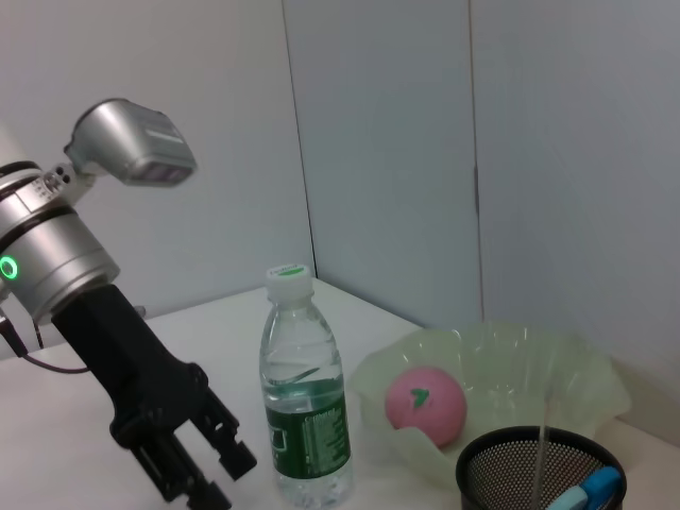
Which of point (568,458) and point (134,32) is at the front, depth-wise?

point (568,458)

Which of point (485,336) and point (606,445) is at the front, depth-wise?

point (606,445)

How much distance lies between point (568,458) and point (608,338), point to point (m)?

0.205

